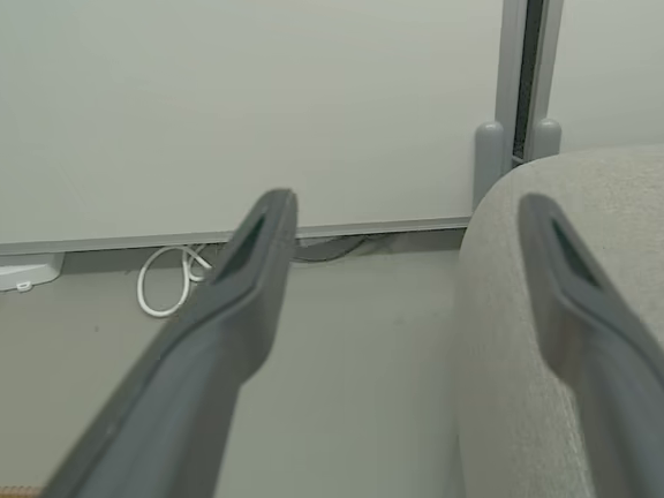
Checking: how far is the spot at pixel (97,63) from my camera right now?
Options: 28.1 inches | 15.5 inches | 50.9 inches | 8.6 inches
28.1 inches
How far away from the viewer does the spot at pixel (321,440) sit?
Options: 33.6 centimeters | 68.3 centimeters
68.3 centimeters
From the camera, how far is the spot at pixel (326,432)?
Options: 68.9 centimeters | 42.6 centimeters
68.9 centimeters
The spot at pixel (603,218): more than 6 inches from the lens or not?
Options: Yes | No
Yes
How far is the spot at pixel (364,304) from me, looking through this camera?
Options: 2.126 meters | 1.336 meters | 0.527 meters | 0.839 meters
0.839 meters
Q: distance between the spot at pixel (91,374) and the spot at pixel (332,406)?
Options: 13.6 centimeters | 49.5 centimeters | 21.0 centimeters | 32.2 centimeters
32.2 centimeters
